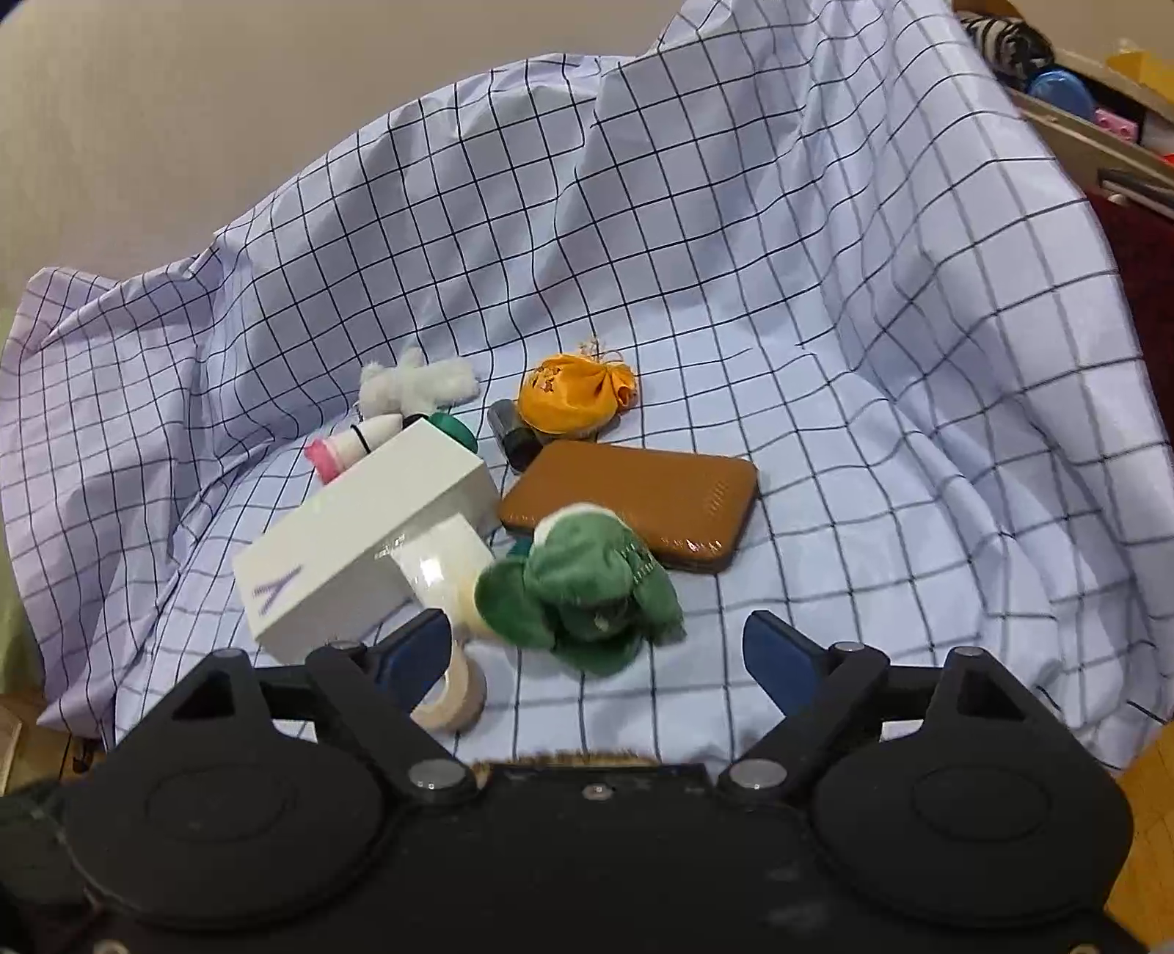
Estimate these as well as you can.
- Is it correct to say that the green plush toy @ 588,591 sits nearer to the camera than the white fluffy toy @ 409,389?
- yes
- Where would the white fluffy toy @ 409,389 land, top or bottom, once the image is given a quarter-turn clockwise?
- top
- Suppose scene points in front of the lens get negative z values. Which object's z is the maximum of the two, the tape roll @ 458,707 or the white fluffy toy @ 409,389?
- the tape roll
